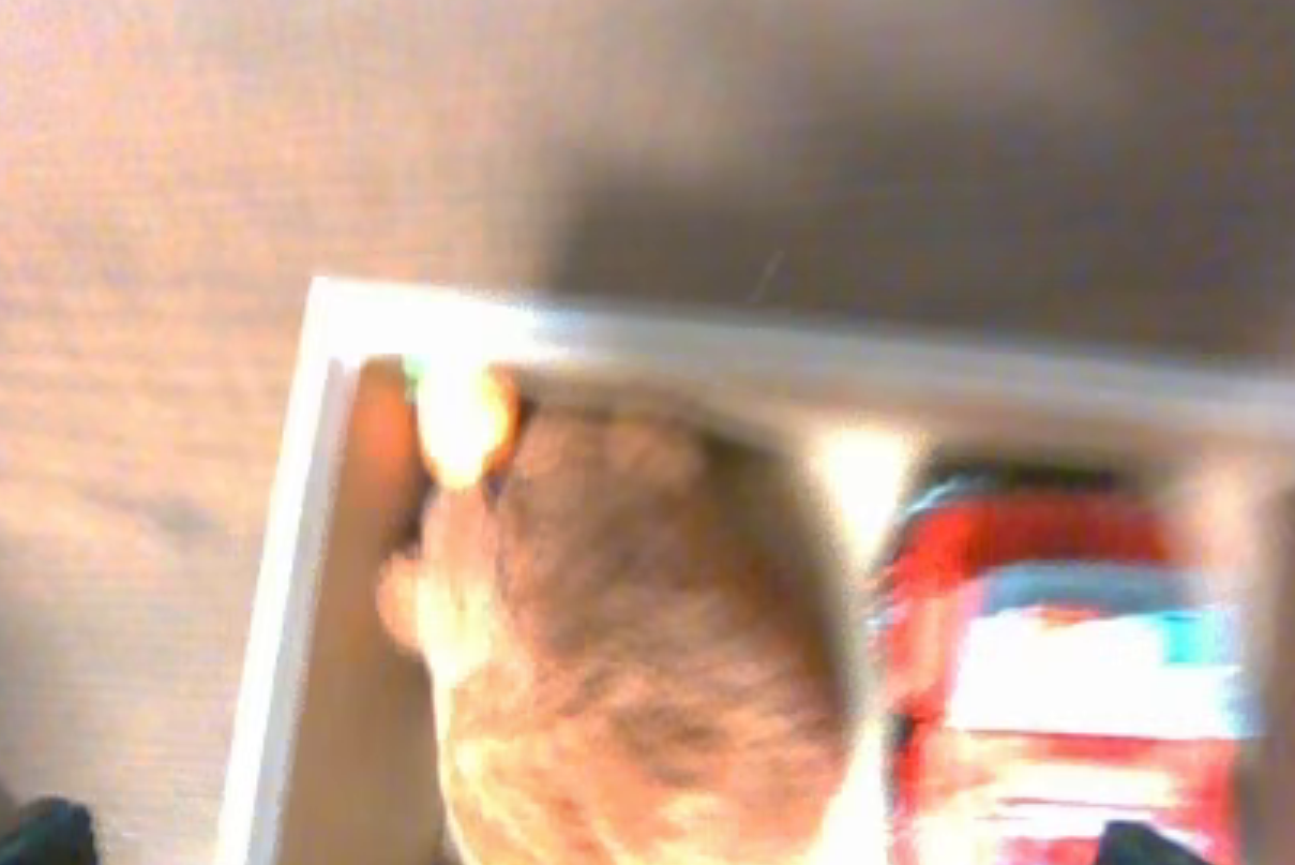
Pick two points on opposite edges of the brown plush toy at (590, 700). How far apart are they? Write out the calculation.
Actual span ~ 7.1 cm
Opposite edges: (445, 794), (775, 582)
Apparent span = sqrt((775 - 445)**2 + (794 - 582)**2) = 392 px
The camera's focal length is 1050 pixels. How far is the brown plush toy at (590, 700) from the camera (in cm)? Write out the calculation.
Depth = focal length * actual span / apparent span = 1050 * 7.1 / 392 = 19.0 cm
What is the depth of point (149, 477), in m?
0.304
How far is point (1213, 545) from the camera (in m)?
0.236
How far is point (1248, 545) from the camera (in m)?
0.234
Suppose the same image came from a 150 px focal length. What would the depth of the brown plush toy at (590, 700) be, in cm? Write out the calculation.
Depth = focal length * actual span / apparent span = 150 * 7.1 / 392 = 2.7 cm
